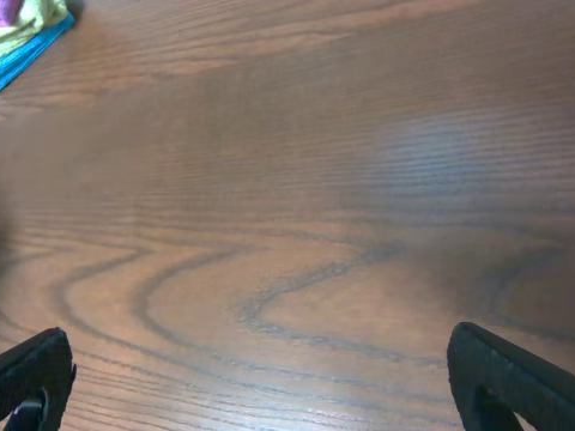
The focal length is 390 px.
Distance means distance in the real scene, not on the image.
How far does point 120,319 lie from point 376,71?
0.902 ft

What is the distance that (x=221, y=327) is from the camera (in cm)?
26.6

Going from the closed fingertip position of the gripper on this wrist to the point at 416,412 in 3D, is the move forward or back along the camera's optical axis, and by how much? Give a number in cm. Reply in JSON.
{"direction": "forward", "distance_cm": 11.7}

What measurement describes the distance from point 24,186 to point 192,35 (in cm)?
24.6

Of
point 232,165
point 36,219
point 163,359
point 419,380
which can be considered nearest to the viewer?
point 419,380

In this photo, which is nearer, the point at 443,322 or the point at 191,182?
the point at 443,322

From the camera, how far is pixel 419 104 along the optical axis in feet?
0.901

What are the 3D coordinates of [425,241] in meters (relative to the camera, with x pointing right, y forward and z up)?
(0.083, 0.242, -0.015)

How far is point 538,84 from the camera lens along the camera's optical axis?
0.252 meters

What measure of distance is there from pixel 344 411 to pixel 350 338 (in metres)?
0.040

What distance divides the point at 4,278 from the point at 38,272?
0.167 ft

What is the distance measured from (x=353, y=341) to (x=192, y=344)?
113mm

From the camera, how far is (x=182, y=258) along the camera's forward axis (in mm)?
297

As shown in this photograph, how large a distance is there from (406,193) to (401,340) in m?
0.091

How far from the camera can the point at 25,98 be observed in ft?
1.528

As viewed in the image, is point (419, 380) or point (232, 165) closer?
point (419, 380)

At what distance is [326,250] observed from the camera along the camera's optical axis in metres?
0.261

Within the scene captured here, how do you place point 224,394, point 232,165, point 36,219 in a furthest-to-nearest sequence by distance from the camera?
point 36,219 > point 232,165 > point 224,394

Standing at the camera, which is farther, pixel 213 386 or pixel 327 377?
pixel 213 386

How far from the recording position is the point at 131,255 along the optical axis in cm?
31.5

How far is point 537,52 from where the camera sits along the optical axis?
26.0 cm

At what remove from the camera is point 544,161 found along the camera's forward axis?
0.773 ft

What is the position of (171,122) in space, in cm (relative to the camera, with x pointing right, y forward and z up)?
(-10.8, 35.5, 8.7)

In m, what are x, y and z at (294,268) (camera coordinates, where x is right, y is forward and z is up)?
(0.004, 0.264, -0.036)

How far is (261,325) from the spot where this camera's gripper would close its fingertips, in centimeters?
16.7

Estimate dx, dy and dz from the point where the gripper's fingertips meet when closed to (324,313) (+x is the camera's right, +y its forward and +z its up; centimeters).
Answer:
(3.1, 15.2, -2.7)

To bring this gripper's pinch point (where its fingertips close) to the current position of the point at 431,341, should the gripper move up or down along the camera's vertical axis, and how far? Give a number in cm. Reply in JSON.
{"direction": "down", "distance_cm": 3.5}
